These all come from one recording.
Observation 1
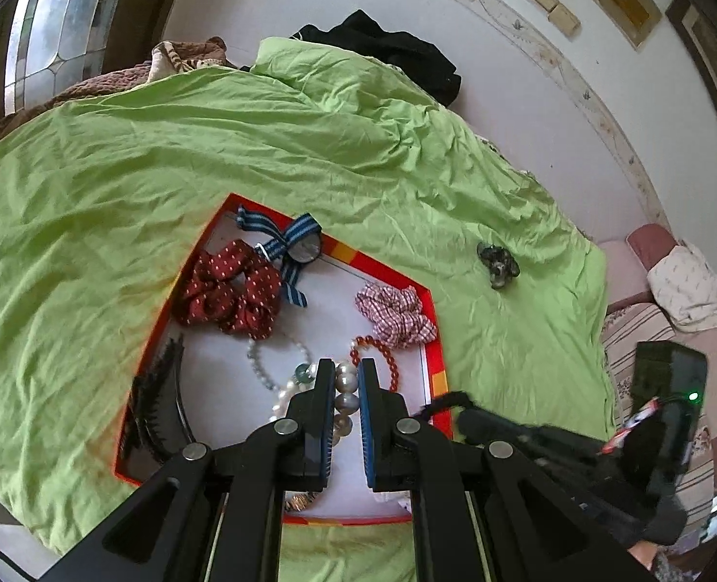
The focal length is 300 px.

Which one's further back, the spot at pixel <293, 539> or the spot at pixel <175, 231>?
the spot at pixel <175, 231>

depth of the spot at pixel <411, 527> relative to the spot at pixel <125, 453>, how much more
8 cm

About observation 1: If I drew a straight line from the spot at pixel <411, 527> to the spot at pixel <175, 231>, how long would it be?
34 cm

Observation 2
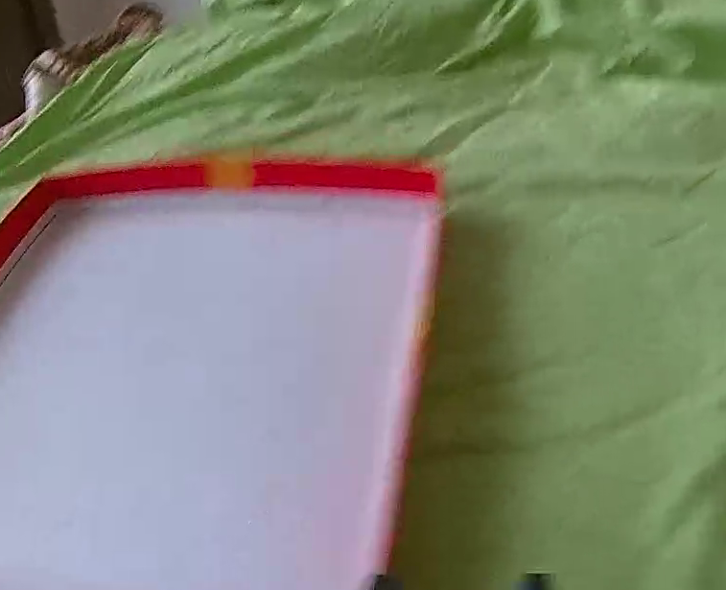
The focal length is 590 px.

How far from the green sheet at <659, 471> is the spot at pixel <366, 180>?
22 cm

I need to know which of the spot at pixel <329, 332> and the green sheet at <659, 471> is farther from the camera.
the spot at pixel <329, 332>

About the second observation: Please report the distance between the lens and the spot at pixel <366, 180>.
33 cm

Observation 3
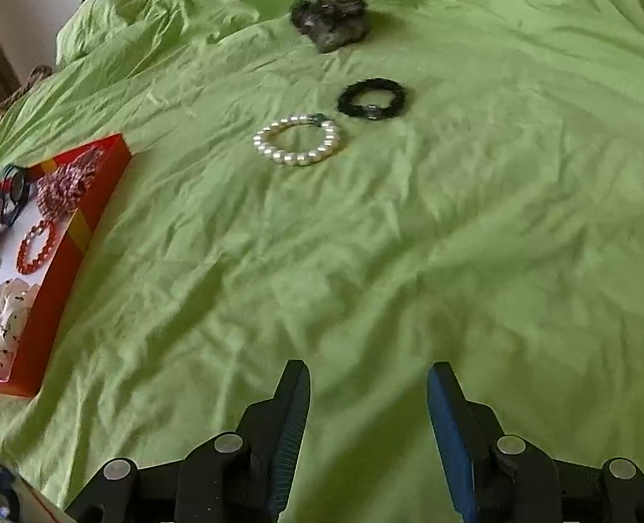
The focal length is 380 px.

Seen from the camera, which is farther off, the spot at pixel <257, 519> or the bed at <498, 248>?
the bed at <498, 248>

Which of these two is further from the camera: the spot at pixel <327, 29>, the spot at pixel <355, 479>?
the spot at pixel <327, 29>

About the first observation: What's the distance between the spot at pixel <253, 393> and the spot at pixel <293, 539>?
11 cm

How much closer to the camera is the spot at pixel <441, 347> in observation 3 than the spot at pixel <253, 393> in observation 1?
3 cm

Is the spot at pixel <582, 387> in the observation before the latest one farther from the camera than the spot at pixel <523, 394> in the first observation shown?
no

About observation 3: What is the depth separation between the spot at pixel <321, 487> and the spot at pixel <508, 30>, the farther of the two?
21 cm

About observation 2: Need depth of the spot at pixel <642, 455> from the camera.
19 cm

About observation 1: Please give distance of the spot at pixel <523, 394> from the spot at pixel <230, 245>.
46 cm

